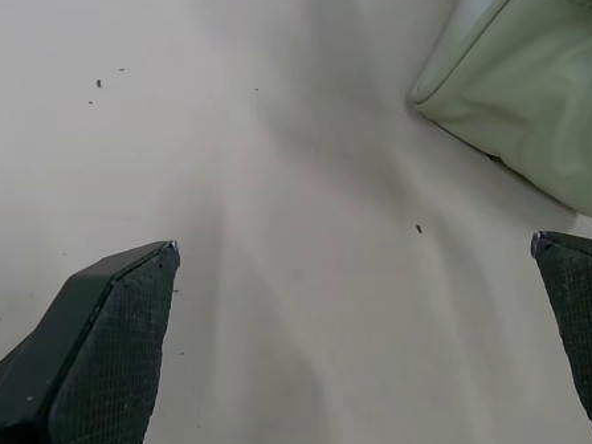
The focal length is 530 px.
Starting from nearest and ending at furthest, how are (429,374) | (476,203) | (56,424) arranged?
(56,424) < (429,374) < (476,203)

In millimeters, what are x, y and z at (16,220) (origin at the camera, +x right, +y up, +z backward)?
(-70, 0, -133)

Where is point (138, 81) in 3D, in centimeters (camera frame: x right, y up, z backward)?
(-5.3, 4.8, -17.9)

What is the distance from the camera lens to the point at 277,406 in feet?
0.411

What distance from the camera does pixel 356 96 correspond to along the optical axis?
0.215m

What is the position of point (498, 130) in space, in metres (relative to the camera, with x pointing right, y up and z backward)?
(0.082, 0.037, -0.208)

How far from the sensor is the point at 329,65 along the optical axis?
0.223m

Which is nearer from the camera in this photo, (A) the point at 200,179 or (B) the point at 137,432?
(B) the point at 137,432

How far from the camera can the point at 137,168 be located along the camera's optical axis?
6.12 inches

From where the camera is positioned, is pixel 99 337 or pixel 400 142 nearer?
pixel 99 337

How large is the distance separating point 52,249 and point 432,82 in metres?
0.150

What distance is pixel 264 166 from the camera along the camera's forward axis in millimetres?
174

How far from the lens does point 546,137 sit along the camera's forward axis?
198 millimetres

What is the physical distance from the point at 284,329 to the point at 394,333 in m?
0.033

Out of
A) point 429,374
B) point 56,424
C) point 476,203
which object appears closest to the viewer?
point 56,424

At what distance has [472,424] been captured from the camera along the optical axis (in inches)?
5.40

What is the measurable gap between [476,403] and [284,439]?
5.7 centimetres

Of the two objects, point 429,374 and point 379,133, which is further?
point 379,133

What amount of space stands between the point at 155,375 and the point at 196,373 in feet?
0.120

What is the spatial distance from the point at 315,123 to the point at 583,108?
97mm

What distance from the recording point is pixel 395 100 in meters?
0.221

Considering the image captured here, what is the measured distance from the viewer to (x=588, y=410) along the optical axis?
0.082 meters

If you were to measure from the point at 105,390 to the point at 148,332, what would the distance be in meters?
0.017
